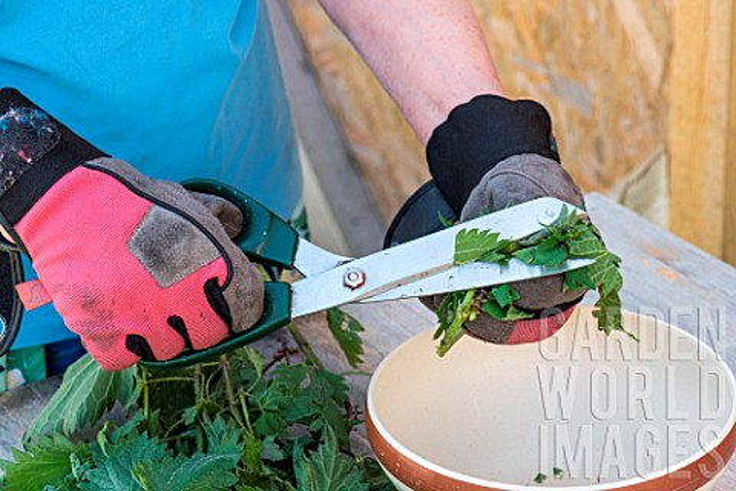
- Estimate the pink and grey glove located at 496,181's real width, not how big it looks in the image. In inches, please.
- About 4.7 in.
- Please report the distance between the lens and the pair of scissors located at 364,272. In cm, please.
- That's 106.2 cm.
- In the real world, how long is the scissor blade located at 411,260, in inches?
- Roughly 7.0 in.
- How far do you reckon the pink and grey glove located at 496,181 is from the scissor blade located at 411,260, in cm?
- About 7.7 cm.
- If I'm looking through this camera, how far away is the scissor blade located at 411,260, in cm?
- The depth is 105.0 cm.
